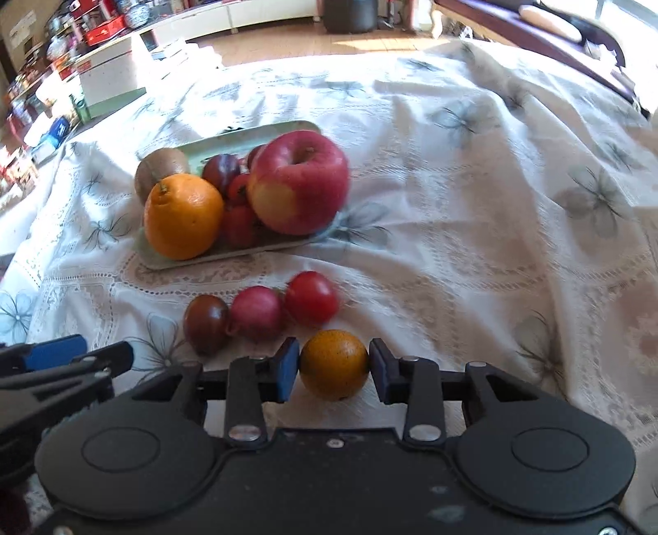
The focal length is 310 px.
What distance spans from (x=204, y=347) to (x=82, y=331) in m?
0.135

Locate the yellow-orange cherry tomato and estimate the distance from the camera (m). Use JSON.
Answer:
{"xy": [334, 364], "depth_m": 0.121}

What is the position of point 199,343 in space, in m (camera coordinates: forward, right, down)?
(0.185, -0.091, 0.049)

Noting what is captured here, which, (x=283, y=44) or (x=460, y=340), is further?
(x=283, y=44)

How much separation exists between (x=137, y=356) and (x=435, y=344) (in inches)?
8.28

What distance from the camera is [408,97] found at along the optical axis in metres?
0.332

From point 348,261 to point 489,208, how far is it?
130mm

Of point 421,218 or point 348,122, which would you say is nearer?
point 421,218

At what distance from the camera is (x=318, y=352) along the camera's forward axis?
4.90 inches

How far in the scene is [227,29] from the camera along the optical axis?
188.2cm

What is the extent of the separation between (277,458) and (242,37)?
268.8 cm

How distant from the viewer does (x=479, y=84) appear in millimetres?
414

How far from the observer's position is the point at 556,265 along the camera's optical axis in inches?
6.57

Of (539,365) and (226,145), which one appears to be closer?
(539,365)

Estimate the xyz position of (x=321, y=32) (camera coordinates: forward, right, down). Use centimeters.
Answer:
(171.2, -11.6, -170.5)

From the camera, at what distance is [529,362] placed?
0.160 m

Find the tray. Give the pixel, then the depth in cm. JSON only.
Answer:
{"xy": [163, 262], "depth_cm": 23.5}

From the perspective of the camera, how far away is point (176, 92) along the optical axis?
48.5 cm

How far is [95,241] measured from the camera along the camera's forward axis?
0.807ft

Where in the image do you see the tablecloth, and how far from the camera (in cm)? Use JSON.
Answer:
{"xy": [473, 247], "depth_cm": 21.6}
